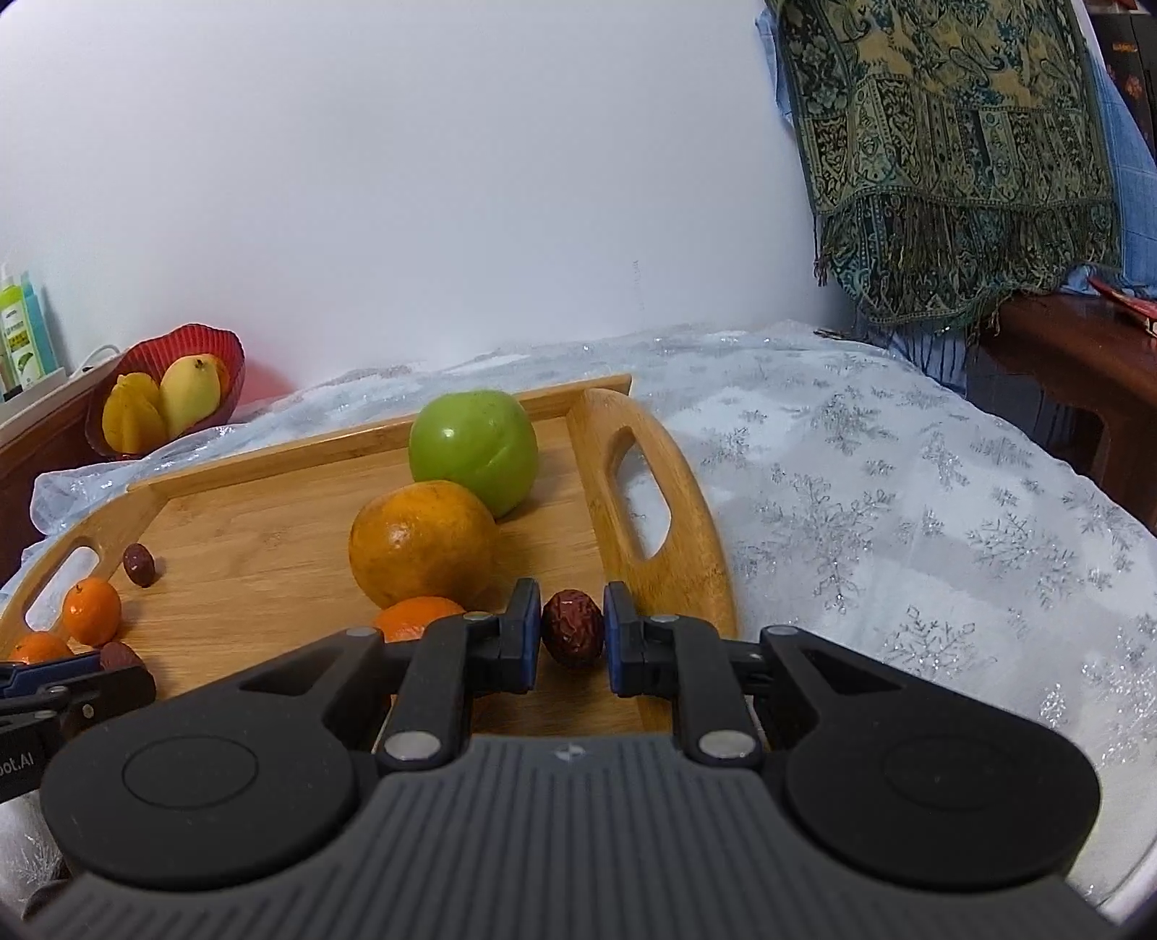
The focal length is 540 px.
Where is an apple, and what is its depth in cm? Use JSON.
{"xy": [471, 439], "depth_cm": 21.5}
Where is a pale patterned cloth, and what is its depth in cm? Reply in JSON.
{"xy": [886, 517], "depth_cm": 20.8}
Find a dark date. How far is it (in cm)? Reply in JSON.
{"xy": [572, 618], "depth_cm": 14.1}
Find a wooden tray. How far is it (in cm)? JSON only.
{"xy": [246, 536], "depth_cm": 25.6}
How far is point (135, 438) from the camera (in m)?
0.410
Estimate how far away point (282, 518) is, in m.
0.267
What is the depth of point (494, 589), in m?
0.197
